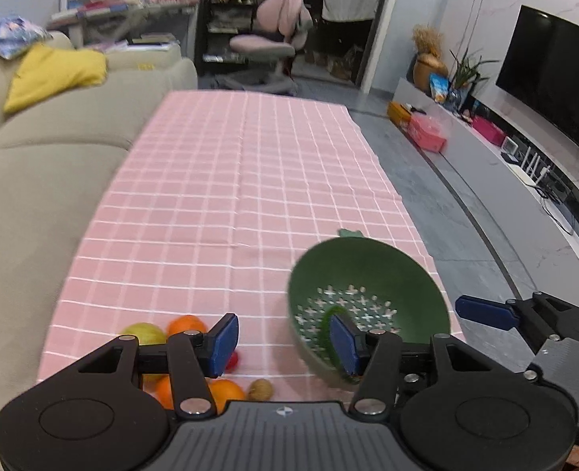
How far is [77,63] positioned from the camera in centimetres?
80.9

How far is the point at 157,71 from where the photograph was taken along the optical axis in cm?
103.7

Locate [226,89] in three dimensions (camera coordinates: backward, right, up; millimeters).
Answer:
(-2016, -464, 1107)

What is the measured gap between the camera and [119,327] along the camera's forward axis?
303 millimetres

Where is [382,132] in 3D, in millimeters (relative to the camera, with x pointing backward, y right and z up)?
(-1960, 660, 733)

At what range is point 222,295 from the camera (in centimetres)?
36.5

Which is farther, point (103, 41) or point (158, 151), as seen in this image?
point (103, 41)

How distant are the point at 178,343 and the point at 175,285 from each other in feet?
0.96

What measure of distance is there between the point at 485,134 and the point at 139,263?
2.10 metres

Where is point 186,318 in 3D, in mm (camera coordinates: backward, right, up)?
(-293, -108, -87)

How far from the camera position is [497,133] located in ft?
5.01

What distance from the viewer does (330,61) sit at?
10.716ft

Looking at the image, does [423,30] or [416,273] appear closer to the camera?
[416,273]

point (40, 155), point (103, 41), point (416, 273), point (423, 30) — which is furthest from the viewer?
point (423, 30)

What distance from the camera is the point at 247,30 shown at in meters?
2.09

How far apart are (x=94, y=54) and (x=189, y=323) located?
132.2 cm

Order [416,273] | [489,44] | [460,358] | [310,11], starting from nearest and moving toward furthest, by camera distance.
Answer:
[460,358] < [416,273] < [489,44] < [310,11]

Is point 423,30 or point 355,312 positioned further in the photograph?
point 423,30

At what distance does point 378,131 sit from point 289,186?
166.9 cm

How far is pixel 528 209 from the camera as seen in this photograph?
1.17 metres

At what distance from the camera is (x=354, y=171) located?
0.65m

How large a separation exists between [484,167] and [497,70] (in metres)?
0.80

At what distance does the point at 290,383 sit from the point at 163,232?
28.3 centimetres
